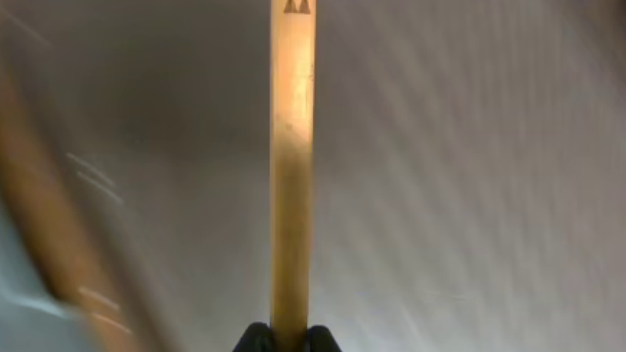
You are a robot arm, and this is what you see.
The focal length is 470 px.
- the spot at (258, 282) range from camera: 23.5 centimeters
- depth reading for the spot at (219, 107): 24.3 centimeters
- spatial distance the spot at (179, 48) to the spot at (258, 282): 12.9 centimeters
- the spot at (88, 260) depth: 22.9 centimeters
